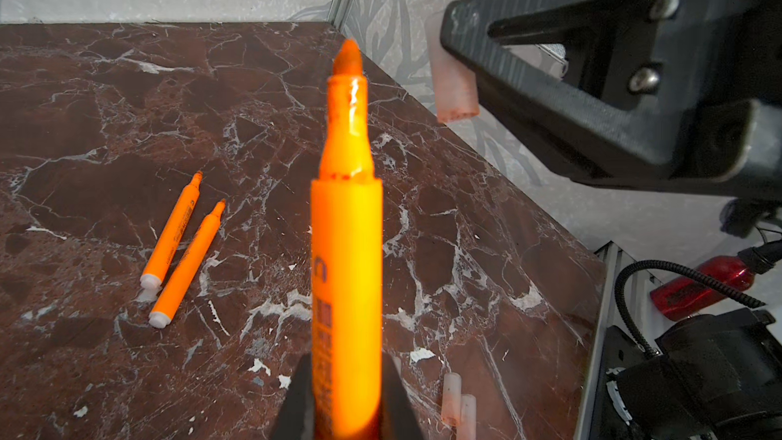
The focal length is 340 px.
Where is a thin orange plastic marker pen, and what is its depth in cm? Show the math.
Pixel: (346, 189)
Edges: (311, 261), (381, 261)
Apparent size = 381 - 311 = 70 px
True size ≈ 1.4 cm
Depth = focal length × true size / apparent size = 340 × 1.4 / 70 = 6.8 cm
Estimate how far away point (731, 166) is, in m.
0.087
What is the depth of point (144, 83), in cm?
41.1
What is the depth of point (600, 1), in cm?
10.8
